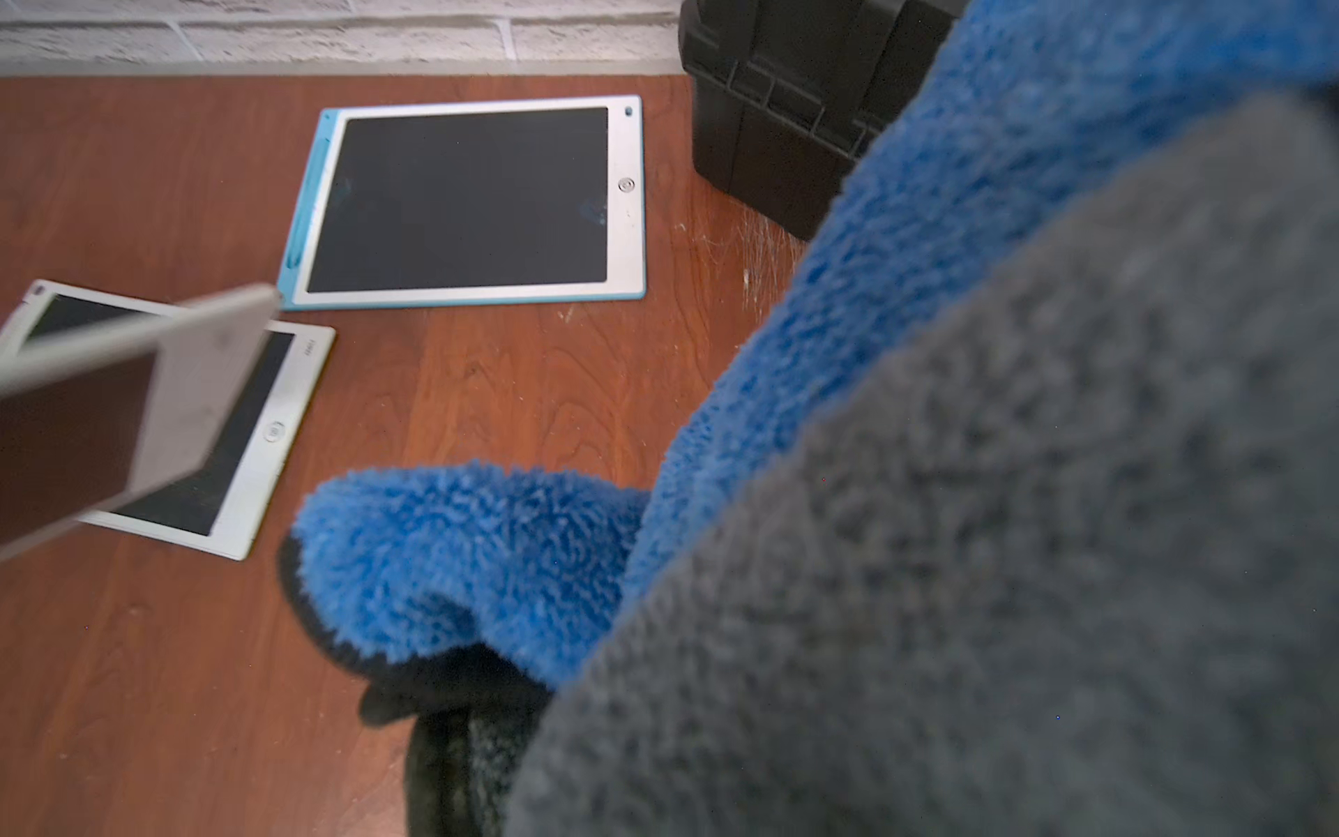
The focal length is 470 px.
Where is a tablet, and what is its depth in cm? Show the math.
Pixel: (476, 201)
Edge pixels: (296, 209), (642, 197)
Size in the image = sqrt((642 - 296)**2 + (209 - 197)**2) = 346 px
Real size ~ 27.6 cm
Depth = focal length * real size / size in the image = 470 * 27.6 / 346 = 37.5 cm
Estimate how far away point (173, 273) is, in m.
0.358
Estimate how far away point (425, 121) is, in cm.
40.3
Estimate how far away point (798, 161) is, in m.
0.293
